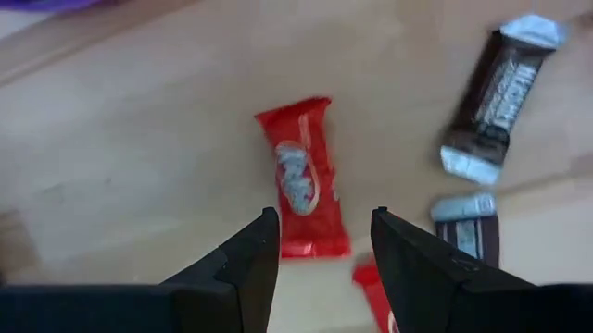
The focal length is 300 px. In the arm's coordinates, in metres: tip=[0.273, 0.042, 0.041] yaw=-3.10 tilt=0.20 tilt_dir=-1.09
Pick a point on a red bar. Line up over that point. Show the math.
Red bar: pixel (301, 176)
Going straight down, the gripper lands at: (327, 194)
Gap right in the picture ≈ -0.013 m
Gap up in the picture ≈ 0.010 m
Picture right, in the arm's axes = (cos(yaw), sin(yaw)) = (cos(-3.10), sin(-3.10)) = (-0.999, -0.042)
Picture up, in the arm's axes = (-sin(yaw), cos(yaw)) = (0.042, -0.999)
Move = gap right · picture right + gap up · picture up = -0.013 · (-0.999, -0.042) + 0.010 · (0.042, -0.999) = (0.013, -0.009) m
New position = tip + move = (0.273, 0.042) + (0.013, -0.009) = (0.286, 0.033) m
Distance to move = √(0.013² + (-0.009)²) = 0.016 m
Already lined up (within 0.02 m)? 0.016 < 0.02, so yes
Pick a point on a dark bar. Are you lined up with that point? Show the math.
Dark bar: pixel (499, 95)
Going straight down, the gripper lands at: (327, 194)
Gap right in the picture ≈ 0.080 m
Gap up in the picture ≈ 0.048 m
Picture right, in the arm's axes = (cos(yaw), sin(yaw)) = (cos(-3.10), sin(-3.10)) = (-0.999, -0.042)
Picture up, in the arm's axes = (-sin(yaw), cos(yaw)) = (0.042, -0.999)
Move = gap right · picture right + gap up · picture up = 0.080 · (-0.999, -0.042) + 0.048 · (0.042, -0.999) = (-0.078, -0.051) m
New position = tip + move = (0.273, 0.042) + (-0.078, -0.051) = (0.195, -0.009) m
Distance to move = √((-0.078)² + (-0.051)²) = 0.093 m
Lined up (within 0.02 m)? 0.093 ≥ 0.02, so no
